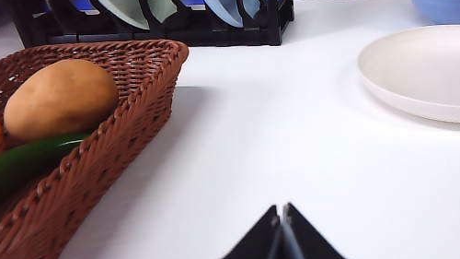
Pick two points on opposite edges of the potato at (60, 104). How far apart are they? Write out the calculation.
Real size: about 5.9 cm
Endpoints: (54, 64), (65, 133)
Apparent size = sqrt((65 - 54)^2 + (133 - 64)^2) = 70 px
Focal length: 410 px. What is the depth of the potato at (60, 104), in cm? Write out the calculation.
Depth = focal length * real size / apparent size = 410 * 5.9 / 70 = 34.6 cm
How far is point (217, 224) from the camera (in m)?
0.290
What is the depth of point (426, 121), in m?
0.376
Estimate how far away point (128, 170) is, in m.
0.355
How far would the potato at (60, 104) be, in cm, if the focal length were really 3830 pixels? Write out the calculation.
Depth = focal length * real size / apparent size = 3830 * 5.9 / 70 = 322.8 cm
